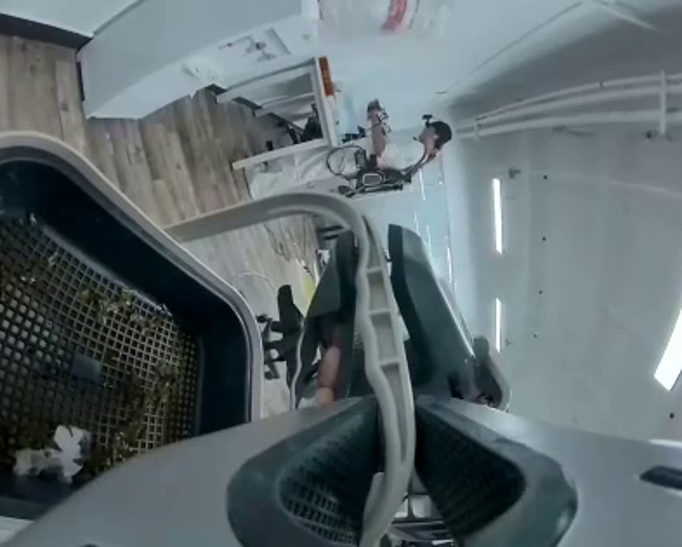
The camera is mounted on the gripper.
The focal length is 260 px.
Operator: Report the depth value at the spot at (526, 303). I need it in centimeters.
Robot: 298.6 centimeters
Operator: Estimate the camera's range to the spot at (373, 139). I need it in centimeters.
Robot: 192.5 centimeters
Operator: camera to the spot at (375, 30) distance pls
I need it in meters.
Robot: 1.149 meters
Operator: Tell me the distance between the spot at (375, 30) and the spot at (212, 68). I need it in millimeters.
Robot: 971 millimeters
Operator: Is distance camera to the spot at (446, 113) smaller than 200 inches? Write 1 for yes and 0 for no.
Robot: 1
